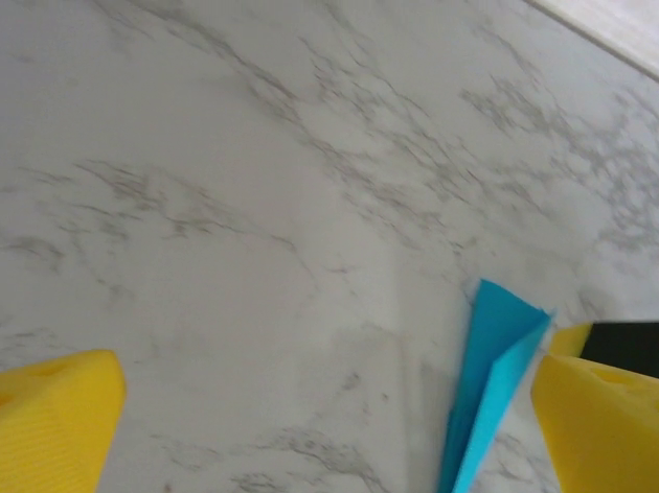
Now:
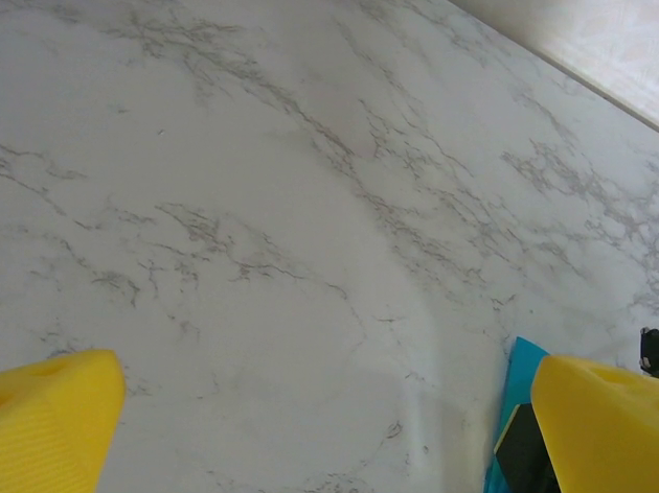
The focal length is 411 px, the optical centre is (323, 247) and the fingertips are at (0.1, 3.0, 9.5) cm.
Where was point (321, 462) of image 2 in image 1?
[274, 417]
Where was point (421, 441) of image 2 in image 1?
[380, 389]
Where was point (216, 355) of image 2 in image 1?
[152, 317]
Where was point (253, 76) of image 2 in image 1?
[178, 16]
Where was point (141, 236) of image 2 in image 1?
[60, 197]
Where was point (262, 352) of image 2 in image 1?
[203, 311]
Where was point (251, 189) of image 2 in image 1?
[183, 141]
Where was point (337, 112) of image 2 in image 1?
[276, 53]
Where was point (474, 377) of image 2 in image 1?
[434, 323]
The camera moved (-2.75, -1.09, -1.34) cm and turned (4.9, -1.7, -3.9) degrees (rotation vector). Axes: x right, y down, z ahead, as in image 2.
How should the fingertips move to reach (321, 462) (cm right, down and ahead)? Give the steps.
In image 1: (274, 417)
Lens distortion: small
With the camera's turn undone = (274, 417) rotated by (-4.9, 1.7, 3.9) degrees = (272, 456)
Parallax in x = 272 - 321 = -49 px
Pixels from centre = 272 - 323 = -51 px
Depth = (focal length * move right - pixels from centre * move ahead) / parallax = (411 * (-2.75) - (-51) * (-1.34)) / (-49) = (-1130.25 - 68.34) / (-49) = -1198.59 / (-49) = 24.5 cm
Right of the camera = (x - centre x) * depth / focal length = (321 - 323) * 24.5 / 411 = -0.1 cm
Down from the camera = (y - centre y) * depth / focal length = (462 - 247) * 24.5 / 411 = 12.8 cm
From the fingertips = (right, down, depth) - fingertips = (-0.1, 12.8, 24.5) - (0.1, 3.0, 9.5) = (-0.2, 9.8, 15.0) cm
Would the fingertips close on that exact spot? no
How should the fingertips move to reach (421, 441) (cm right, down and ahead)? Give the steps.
In image 1: (380, 389)
Lens distortion: small
With the camera's turn undone = (380, 389) rotated by (-4.9, 1.7, 3.9) degrees = (383, 435)
Parallax in x = 383 - 421 = -38 px
Pixels from centre = 383 - 323 = 60 px
Depth = (focal length * move right - pixels from centre * move ahead) / parallax = (411 * (-2.75) - 60 * (-1.34)) / (-38) = (-1130.25 - (-80.4)) / (-38) = -1049.85 / (-38) = 27.6 cm
Right of the camera = (x - centre x) * depth / focal length = (421 - 323) * 27.6 / 411 = 6.6 cm
Down from the camera = (y - centre y) * depth / focal length = (441 - 247) * 27.6 / 411 = 13.0 cm
From the fingertips = (right, down, depth) - fingertips = (6.6, 13.0, 27.6) - (0.1, 3.0, 9.5) = (6.5, 10.0, 18.1) cm
Would the fingertips close on that exact spot? no
